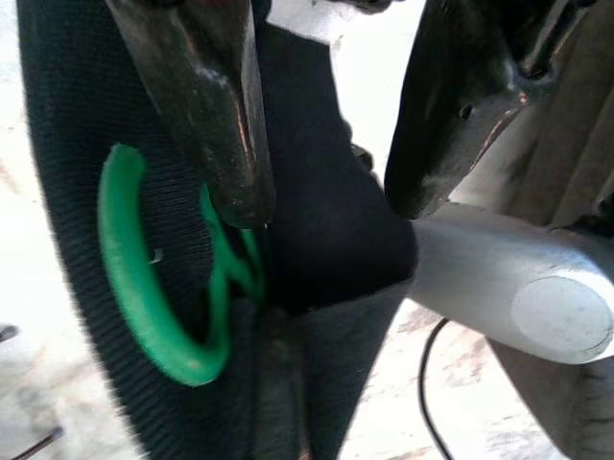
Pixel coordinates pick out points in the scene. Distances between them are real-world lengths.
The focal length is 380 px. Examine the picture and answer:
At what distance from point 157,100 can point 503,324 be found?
0.260 meters

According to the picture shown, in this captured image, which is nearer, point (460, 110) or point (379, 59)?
point (460, 110)

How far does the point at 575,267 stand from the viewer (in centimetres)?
22.5

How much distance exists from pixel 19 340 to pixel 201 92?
110.9cm

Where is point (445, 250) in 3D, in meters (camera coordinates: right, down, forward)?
(0.100, 0.010, 0.272)

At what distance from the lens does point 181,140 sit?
0.209ft

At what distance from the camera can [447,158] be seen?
7.1 centimetres

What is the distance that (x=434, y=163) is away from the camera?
0.241 feet

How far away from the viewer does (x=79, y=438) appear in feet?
3.536

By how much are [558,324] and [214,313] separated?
229mm

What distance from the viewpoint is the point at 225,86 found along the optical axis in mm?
55

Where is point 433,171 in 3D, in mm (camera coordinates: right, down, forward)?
(25, -13, 75)

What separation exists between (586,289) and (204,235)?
229 millimetres

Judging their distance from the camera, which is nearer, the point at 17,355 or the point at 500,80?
the point at 500,80

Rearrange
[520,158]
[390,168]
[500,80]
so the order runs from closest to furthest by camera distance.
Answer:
[500,80] < [390,168] < [520,158]

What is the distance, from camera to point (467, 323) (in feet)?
0.920

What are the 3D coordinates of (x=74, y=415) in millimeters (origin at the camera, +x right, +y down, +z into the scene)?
(-631, 487, 1033)

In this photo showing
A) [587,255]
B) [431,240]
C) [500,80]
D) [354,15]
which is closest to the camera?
[500,80]

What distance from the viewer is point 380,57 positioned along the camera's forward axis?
0.732m

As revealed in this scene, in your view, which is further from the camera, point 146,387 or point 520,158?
point 520,158

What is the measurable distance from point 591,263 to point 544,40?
0.220 metres

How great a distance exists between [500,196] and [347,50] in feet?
1.664

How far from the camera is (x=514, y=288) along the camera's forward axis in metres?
0.241
